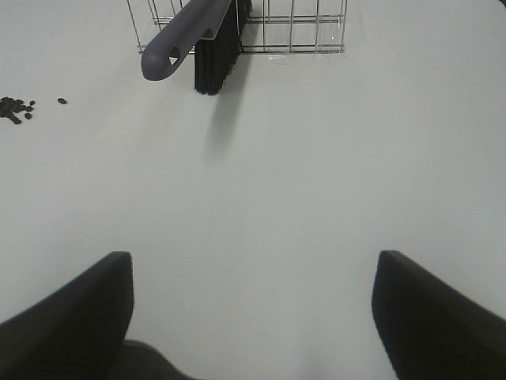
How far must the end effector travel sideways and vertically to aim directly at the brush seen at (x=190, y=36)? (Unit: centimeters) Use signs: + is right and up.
[-5.5, +6.2]
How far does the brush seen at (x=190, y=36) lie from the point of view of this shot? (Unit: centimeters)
39.1
